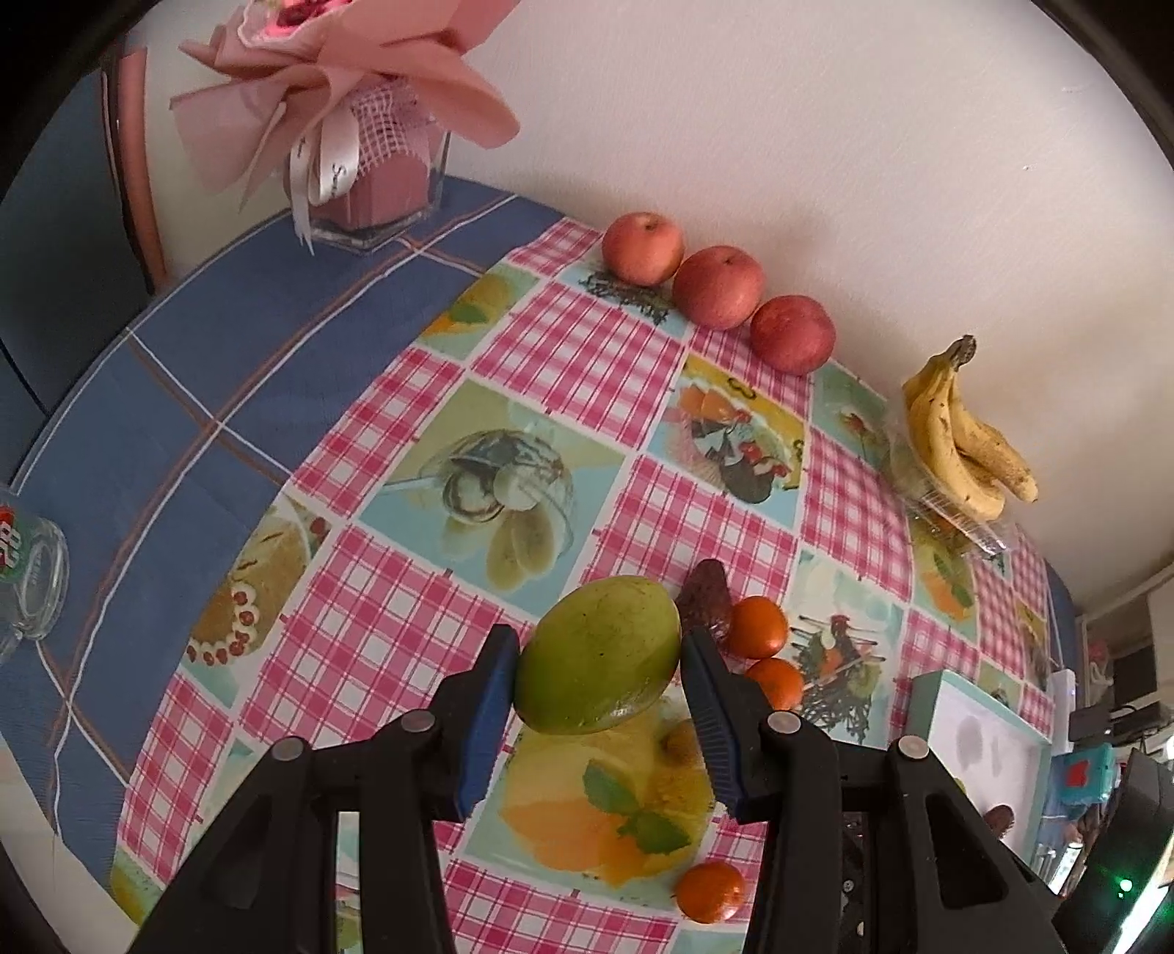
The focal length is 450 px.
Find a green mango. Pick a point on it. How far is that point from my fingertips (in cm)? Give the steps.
Where the fingertips would meet: pixel (593, 634), depth: about 13.1 cm
Green mango: pixel (596, 655), depth: about 9.9 cm
Ahead = object depth - fingertip depth = 9.9 - 13.1 = -3.2 cm
Right of the fingertips: about 0.1 cm
Down from the fingertips: about -0.3 cm
Distance = sqrt(ahead^2 + right^2 + down^2) = sqrt((-3.2)^2 + 0.1^2 + (-0.3)^2) = 3.2 cm
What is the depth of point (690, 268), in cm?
32.7
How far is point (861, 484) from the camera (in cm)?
32.7
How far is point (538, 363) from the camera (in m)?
0.28
